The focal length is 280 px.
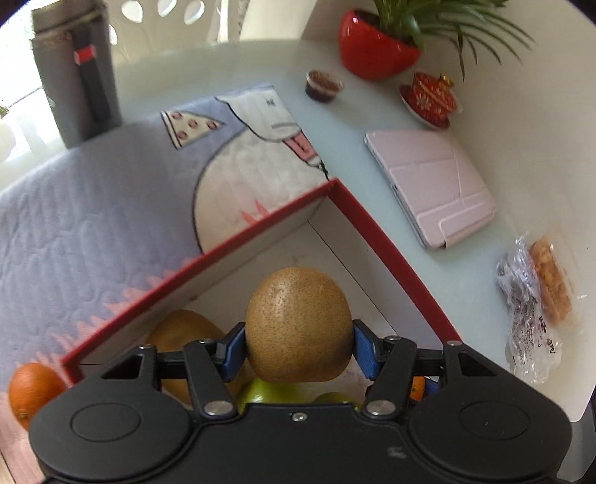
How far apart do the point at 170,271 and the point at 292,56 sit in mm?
420

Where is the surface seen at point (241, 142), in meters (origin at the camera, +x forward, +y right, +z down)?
(0.249, -0.055, -0.114)

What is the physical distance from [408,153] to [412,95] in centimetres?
14.6

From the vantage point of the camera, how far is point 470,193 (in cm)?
39.0

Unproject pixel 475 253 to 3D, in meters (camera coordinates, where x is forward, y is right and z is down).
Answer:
(0.361, 0.268, -0.011)

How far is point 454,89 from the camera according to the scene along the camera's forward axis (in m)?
0.40

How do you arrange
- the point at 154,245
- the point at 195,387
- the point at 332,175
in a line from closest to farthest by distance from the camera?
the point at 195,387
the point at 154,245
the point at 332,175

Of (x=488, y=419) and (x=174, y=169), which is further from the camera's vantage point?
(x=174, y=169)

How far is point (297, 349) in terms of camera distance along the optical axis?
0.11 meters

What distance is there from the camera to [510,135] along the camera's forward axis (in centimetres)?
36.3

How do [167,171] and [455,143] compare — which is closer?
[167,171]

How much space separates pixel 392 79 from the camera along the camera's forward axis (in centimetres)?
45.0

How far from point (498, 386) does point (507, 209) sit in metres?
0.54

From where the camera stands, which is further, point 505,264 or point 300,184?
point 505,264

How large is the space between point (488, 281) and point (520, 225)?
0.638 ft

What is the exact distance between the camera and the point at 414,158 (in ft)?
1.19

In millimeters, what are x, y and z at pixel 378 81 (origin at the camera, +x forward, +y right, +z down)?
(444, 154, -349)

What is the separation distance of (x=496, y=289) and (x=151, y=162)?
48.4 centimetres

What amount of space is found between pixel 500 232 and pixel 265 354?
493 millimetres

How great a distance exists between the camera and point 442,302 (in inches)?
11.96

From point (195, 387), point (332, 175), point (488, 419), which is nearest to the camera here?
point (488, 419)

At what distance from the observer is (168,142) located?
0.736 ft

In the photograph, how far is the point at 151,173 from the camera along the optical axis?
0.21m
